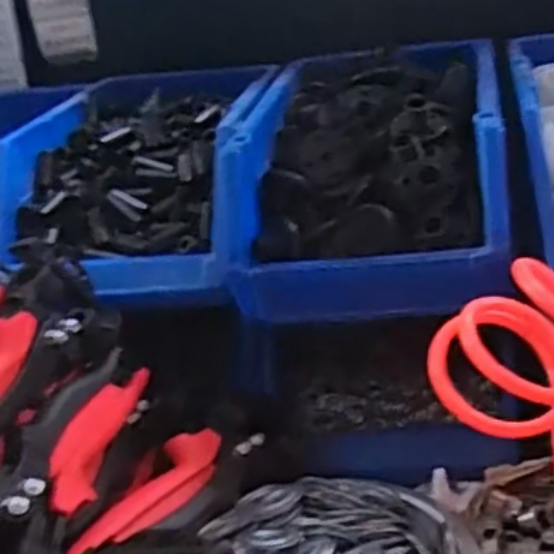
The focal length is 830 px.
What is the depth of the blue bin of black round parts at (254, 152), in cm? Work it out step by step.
Opposite edges: (225, 182), (508, 182)
Real size ≈ 22.6 cm
Size in the image = 508 - 225 = 283 px
Distance = focal length · real size / size in the image = 830 · 22.6 / 283 = 66.3 cm
